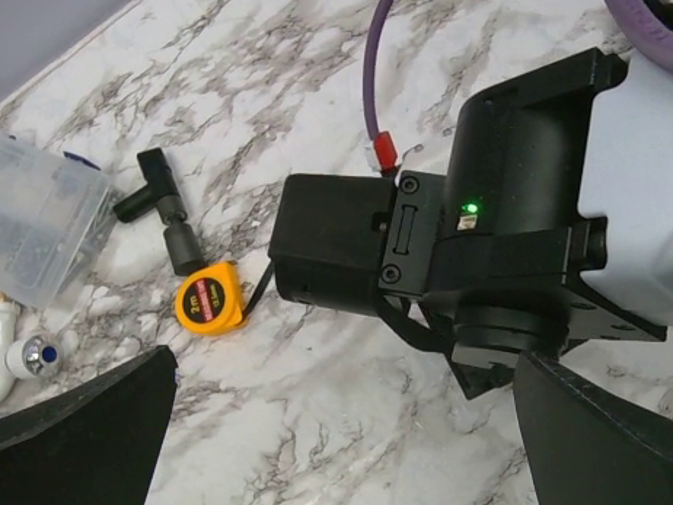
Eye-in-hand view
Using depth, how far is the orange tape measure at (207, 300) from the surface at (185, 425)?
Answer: About 10.7 cm
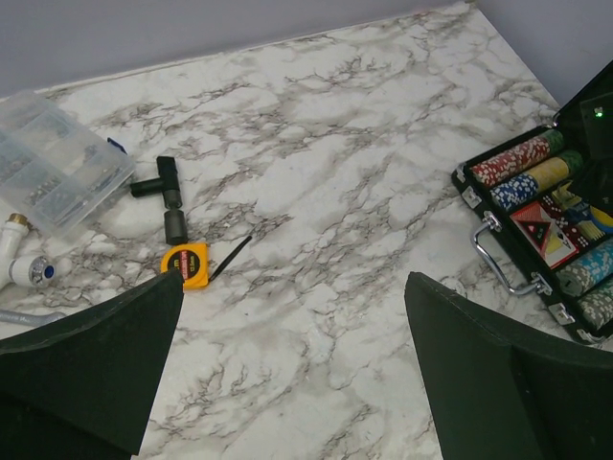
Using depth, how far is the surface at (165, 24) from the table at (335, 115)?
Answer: About 29.3 cm
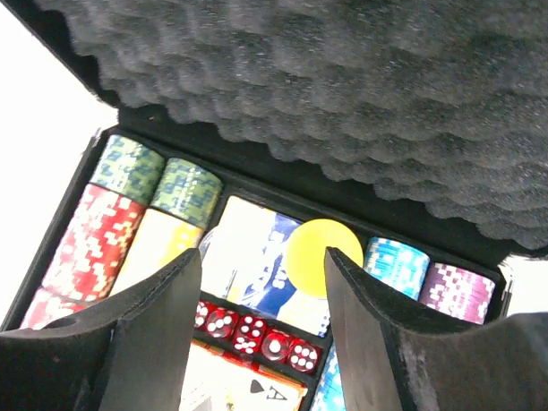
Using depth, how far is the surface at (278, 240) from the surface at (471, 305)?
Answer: About 12.3 cm
